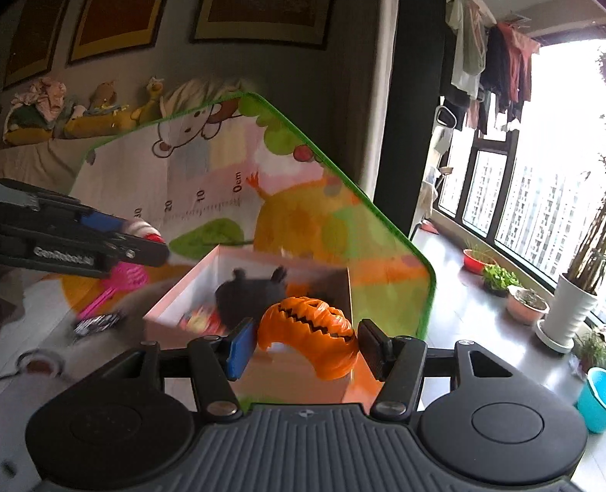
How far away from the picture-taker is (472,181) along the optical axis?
280.9 cm

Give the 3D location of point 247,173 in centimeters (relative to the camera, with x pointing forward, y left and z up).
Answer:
(58.9, 11.8, 15.5)

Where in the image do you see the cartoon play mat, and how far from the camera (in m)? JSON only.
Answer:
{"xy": [210, 189], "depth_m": 0.617}

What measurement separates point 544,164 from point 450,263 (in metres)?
1.276

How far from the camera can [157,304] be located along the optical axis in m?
0.252

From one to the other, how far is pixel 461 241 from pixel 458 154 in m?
1.175

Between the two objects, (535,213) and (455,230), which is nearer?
(535,213)

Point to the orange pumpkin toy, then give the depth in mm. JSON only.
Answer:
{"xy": [308, 334], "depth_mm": 121}

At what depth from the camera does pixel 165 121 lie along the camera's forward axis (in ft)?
2.187

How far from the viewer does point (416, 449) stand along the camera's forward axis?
41 millimetres

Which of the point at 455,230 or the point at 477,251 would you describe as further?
the point at 455,230

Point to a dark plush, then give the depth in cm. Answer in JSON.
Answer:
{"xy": [252, 296], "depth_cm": 30.9}

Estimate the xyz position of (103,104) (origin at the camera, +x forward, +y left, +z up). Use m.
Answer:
(1.113, 1.068, 0.769)

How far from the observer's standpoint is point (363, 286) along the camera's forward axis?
0.460 meters

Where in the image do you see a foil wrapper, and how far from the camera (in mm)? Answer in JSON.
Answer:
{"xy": [96, 323], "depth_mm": 268}

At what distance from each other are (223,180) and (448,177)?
3.472 m

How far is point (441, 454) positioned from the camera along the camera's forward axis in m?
0.038

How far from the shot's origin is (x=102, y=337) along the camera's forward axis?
0.891 ft

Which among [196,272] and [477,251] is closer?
[196,272]

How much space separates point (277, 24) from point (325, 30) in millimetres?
240

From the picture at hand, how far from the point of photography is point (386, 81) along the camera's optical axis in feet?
2.491
